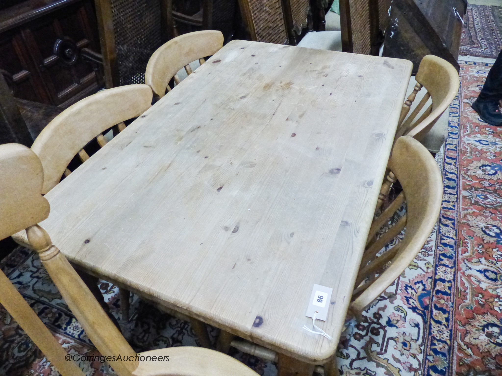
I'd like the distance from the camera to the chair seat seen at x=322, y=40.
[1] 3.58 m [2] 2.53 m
[2] 2.53 m

